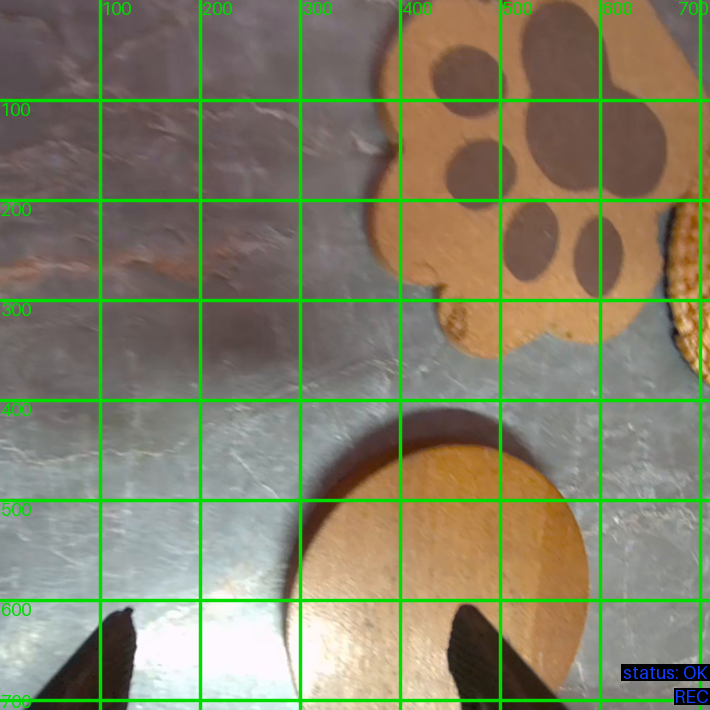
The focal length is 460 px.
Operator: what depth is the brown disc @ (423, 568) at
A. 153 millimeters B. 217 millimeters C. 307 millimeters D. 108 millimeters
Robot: A
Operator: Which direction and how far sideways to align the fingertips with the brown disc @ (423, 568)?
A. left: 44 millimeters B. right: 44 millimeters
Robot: B
